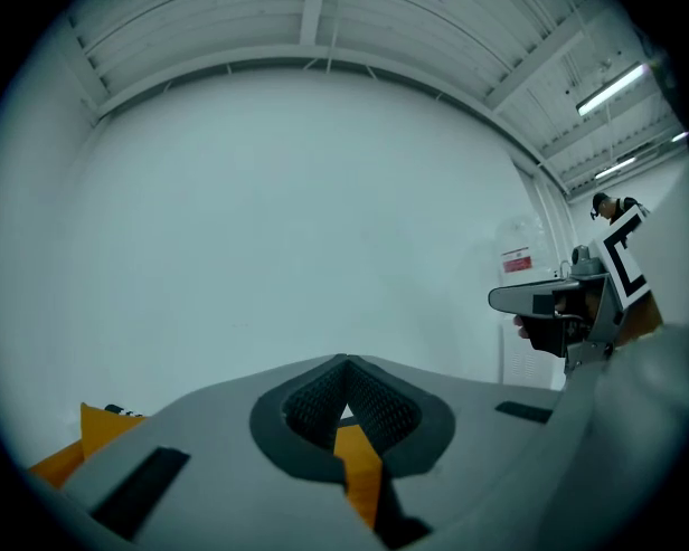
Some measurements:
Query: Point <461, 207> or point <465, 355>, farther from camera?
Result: point <461, 207>
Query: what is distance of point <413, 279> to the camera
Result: around 60.0 cm
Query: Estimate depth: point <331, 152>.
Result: around 60.6 cm
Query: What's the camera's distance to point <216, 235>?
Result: around 46.8 cm
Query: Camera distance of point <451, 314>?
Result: around 62.2 cm
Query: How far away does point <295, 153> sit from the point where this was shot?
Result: around 57.2 cm
